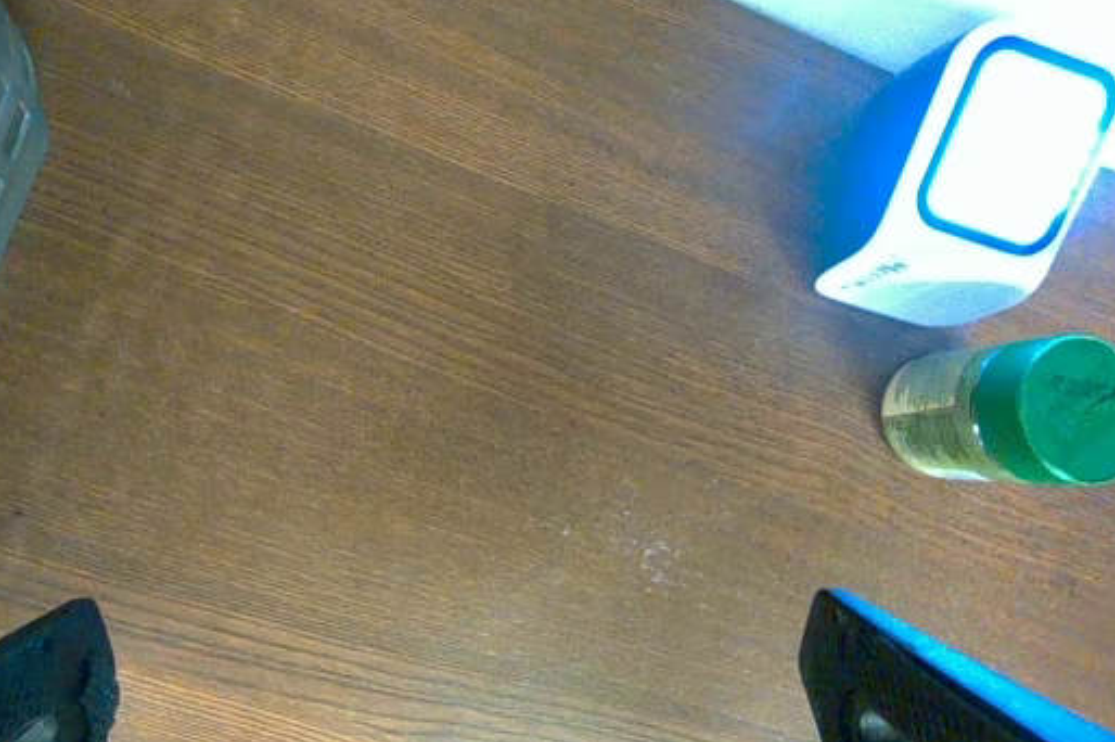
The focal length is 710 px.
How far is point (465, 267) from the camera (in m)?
0.358
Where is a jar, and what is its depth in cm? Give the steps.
Position in the image: (1016, 413)
Endpoints: (1016, 343), (1016, 480)
Apparent span = 480 - 343 = 137 px
Actual span ~ 6.1 cm
Distance from the camera = focal length * actual span / apparent span = 710 * 6.1 / 137 = 31.6 cm
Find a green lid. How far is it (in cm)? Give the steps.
Position in the image: (1059, 402)
Endpoints: (1060, 337), (1060, 482)
Apparent span = 482 - 337 = 145 px
Actual span ~ 6.2 cm
Distance from the camera = focal length * actual span / apparent span = 710 * 6.2 / 145 = 30.4 cm
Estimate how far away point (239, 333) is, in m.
0.339
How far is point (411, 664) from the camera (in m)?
0.337
